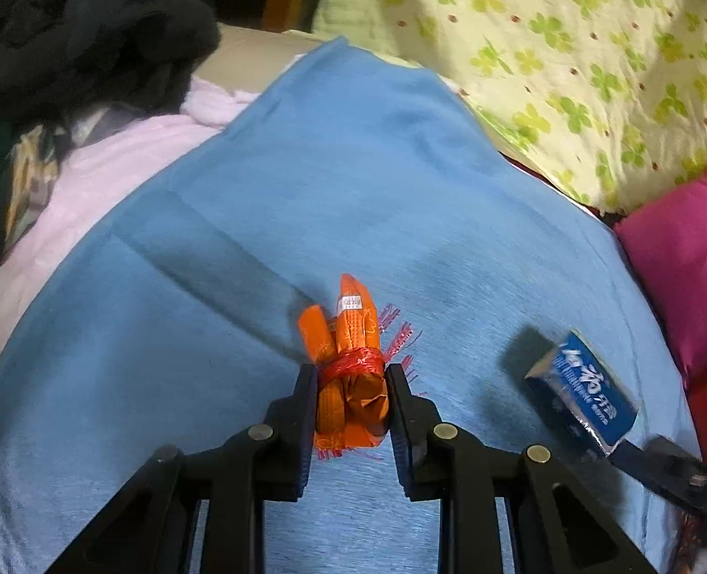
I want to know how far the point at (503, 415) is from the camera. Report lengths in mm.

172 mm

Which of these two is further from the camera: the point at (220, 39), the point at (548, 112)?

the point at (548, 112)

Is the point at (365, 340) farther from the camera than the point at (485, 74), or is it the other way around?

the point at (485, 74)

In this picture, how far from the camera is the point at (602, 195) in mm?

575 mm

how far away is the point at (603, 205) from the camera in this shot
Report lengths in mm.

582 mm

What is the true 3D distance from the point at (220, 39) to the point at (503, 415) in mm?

608 mm

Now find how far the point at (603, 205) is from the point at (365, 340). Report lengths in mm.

812 mm

